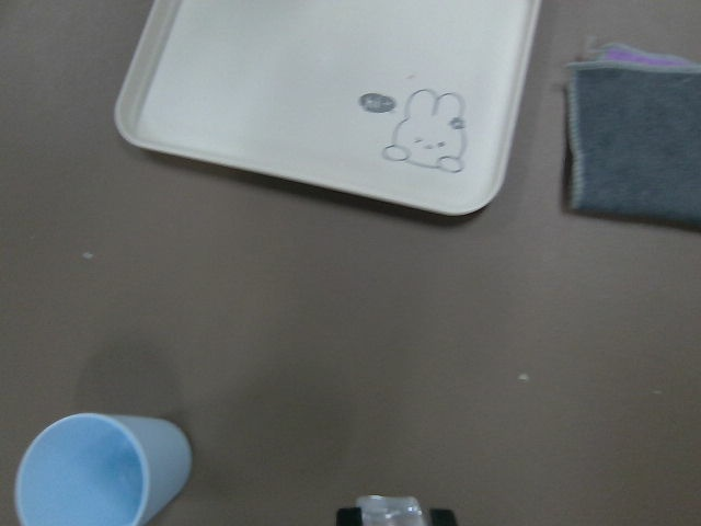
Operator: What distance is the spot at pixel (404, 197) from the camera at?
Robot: Looks like 37.1 cm.
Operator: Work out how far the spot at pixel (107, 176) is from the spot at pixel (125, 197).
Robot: 2.5 cm or so.
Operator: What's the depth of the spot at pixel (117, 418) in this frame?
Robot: 29.2 cm.
